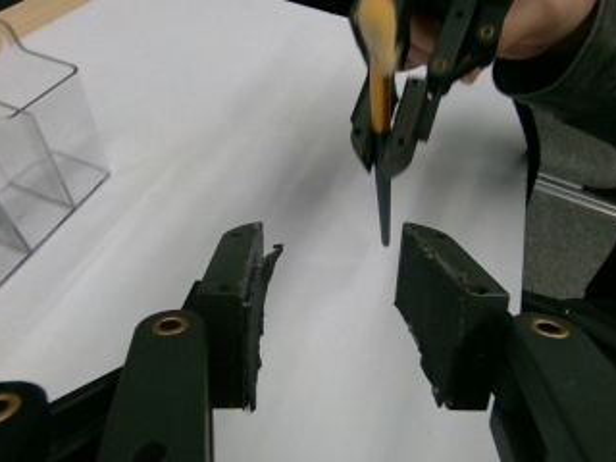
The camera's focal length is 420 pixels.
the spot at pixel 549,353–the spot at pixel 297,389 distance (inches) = 7.3
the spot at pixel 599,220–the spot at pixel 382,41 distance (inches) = 55.4
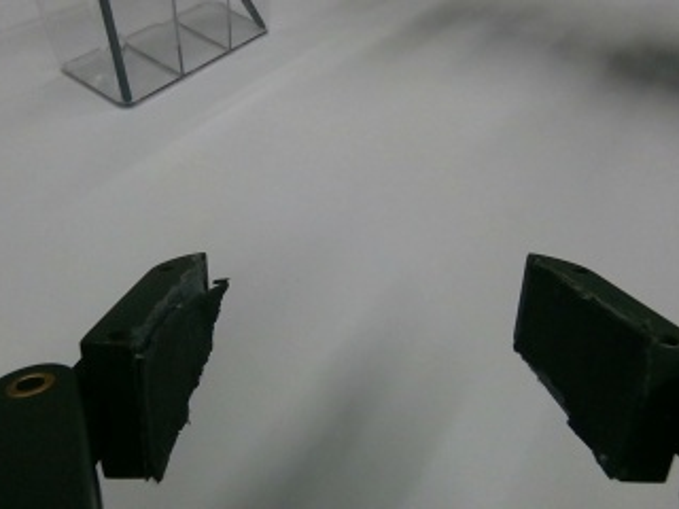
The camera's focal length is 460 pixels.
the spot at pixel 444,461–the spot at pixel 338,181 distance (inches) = 5.5
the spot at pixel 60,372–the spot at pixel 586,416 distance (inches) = 3.5
